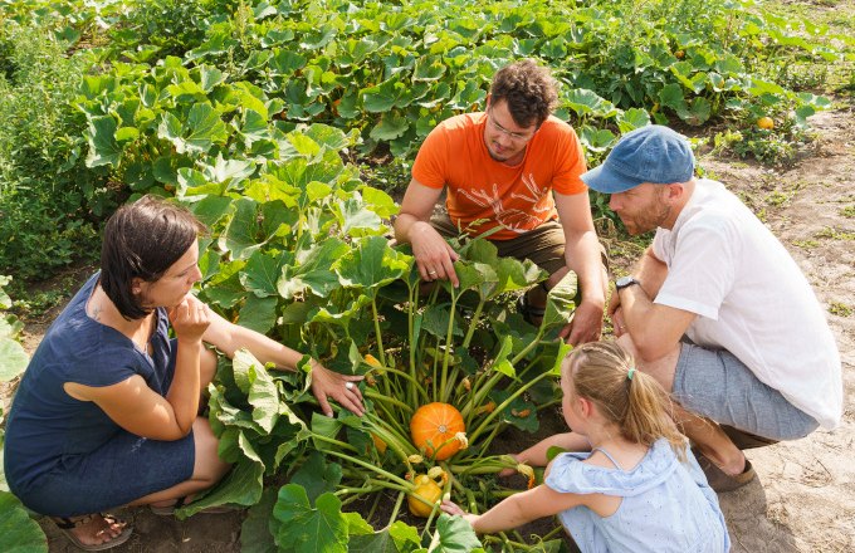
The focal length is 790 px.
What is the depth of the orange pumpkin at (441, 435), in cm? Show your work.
Opposite edges: (438, 402), (438, 460)
Physical span ≈ 21.5 cm
Span in the image = 460 - 402 = 58 px
Depth = focal length × physical span / span in the image = 790 × 21.5 / 58 = 292.8 cm
